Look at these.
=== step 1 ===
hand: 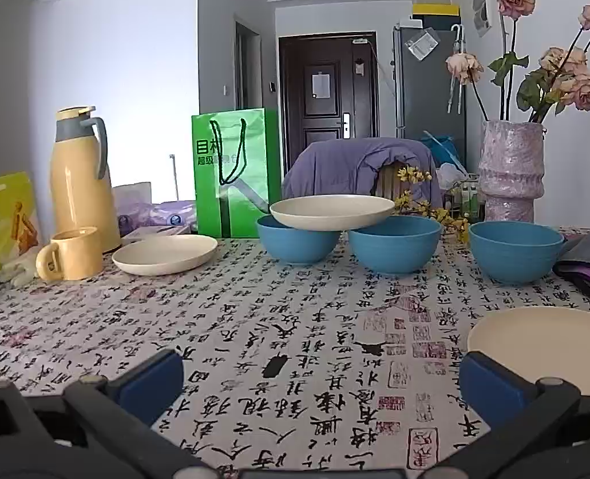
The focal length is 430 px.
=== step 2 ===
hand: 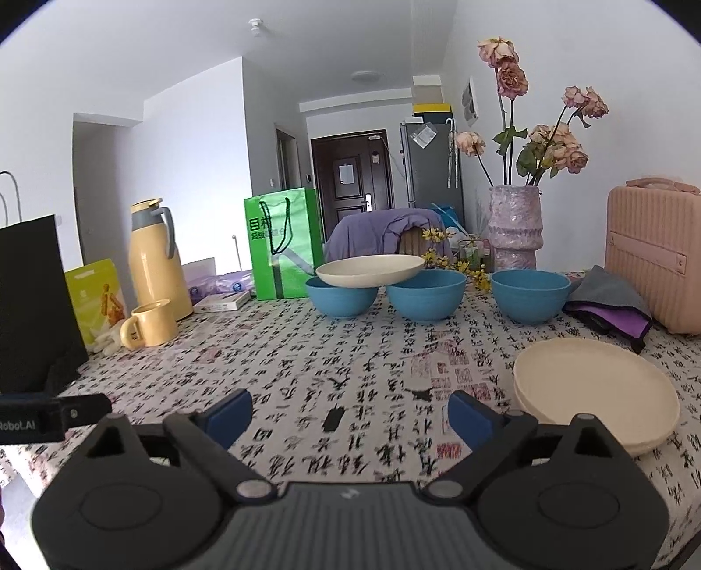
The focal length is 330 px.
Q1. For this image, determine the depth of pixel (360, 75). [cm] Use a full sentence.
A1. Looking through the camera, pixel (360, 75) is about 324.4 centimeters away.

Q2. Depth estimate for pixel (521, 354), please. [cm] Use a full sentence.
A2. From the lens, pixel (521, 354) is about 31.2 centimeters away.

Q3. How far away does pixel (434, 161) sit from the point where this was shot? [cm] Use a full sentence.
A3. The picture puts pixel (434, 161) at a depth of 289.7 centimeters.

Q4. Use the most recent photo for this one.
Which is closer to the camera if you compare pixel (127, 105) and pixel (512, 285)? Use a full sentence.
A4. In the depth comparison of pixel (127, 105) and pixel (512, 285), the closer one is pixel (512, 285).

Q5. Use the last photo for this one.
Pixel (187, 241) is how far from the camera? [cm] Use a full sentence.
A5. The camera sees pixel (187, 241) at a depth of 303.5 centimeters.

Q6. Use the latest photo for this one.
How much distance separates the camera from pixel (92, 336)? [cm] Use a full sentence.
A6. The estimated depth of pixel (92, 336) from the camera is 57.2 centimeters.

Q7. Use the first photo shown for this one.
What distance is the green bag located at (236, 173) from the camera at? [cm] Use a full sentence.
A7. The z-distance from the camera to the green bag located at (236, 173) is 87.2 centimeters.

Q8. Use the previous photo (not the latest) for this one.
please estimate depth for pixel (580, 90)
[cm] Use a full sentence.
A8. In camera coordinates, pixel (580, 90) has a depth of 54.1 centimeters.

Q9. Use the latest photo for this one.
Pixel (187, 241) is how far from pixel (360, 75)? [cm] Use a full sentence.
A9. distance from pixel (360, 75) to pixel (187, 241) is roughly 288.2 centimeters

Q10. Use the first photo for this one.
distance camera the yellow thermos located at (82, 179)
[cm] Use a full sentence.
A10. The yellow thermos located at (82, 179) sits 77.7 centimeters from the camera.

